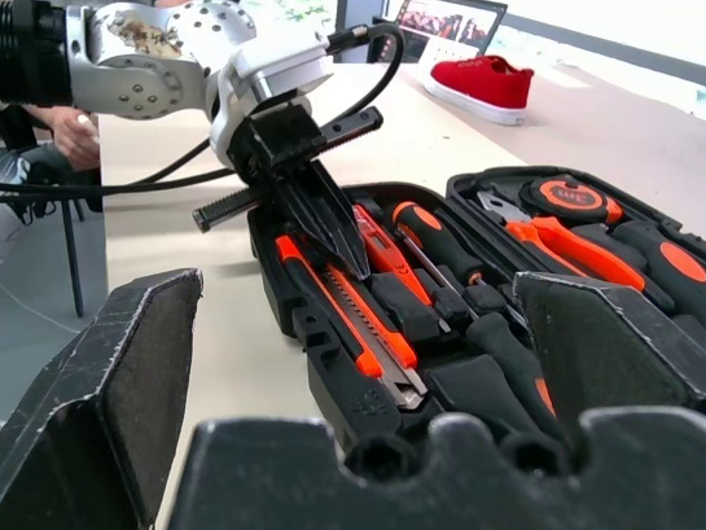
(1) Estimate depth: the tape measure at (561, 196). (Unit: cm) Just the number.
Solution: 38.6
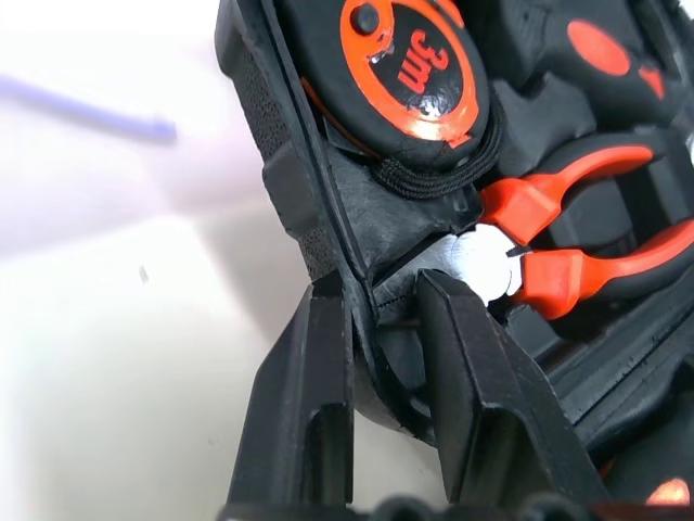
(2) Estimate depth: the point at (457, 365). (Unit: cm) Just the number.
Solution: 6.8
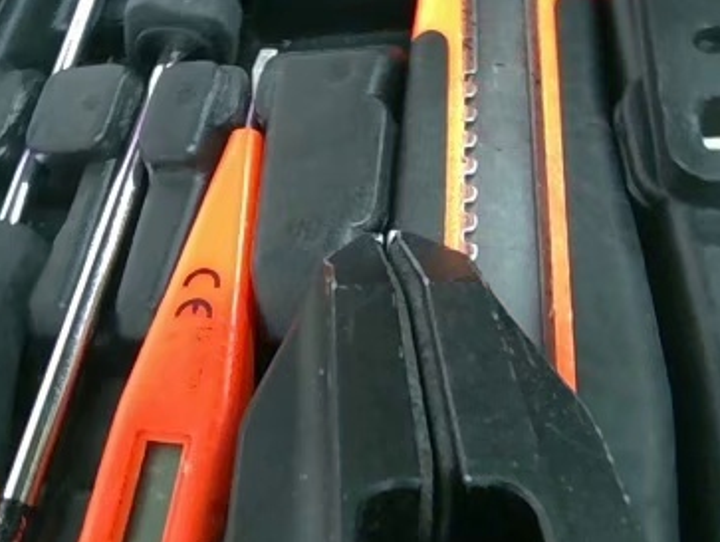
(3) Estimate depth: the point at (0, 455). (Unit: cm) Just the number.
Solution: 11.5
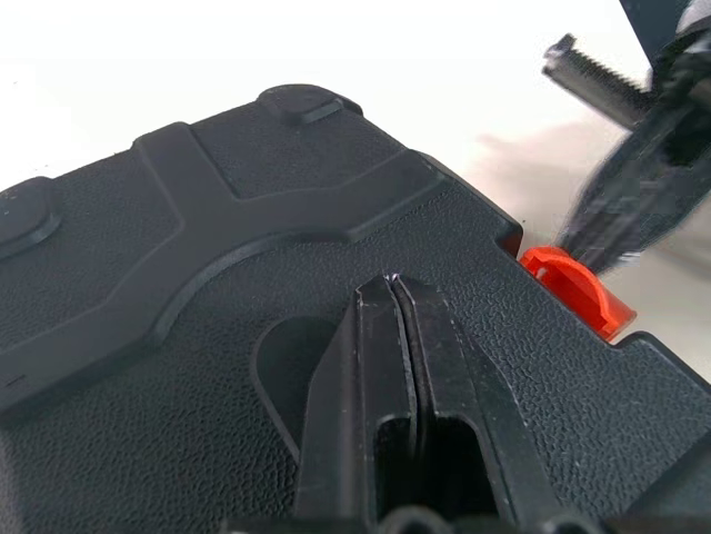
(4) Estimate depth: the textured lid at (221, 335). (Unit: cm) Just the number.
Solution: 10.0
